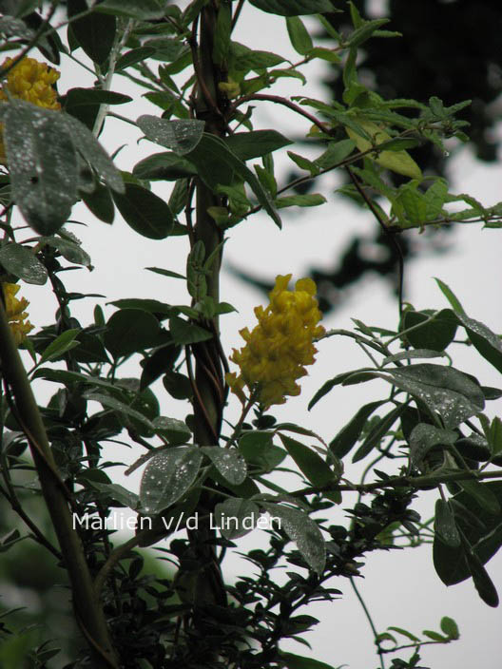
quick q: the green leaf at (40, 164) farther from cam than pixel (203, 331)?
[A] No
[B] Yes
[A] No
distance from pixel (425, 380) to the green leaf at (40, 164)?
[A] 0.173 meters
[B] 0.253 meters
[C] 0.371 meters
[D] 0.543 meters
[C] 0.371 meters
Camera-to-pixel (285, 374) range?
[A] 0.389 meters
[B] 0.843 meters
[C] 1.824 meters
[B] 0.843 meters
Give me the range from the camera to pixel (444, 325).
[A] 1.410 meters
[B] 2.138 meters
[C] 0.930 meters
[C] 0.930 meters
What distance is pixel (425, 380) from the camera at?
[A] 0.855 meters
[B] 1.722 meters
[C] 3.466 meters
[D] 6.979 meters
[A] 0.855 meters
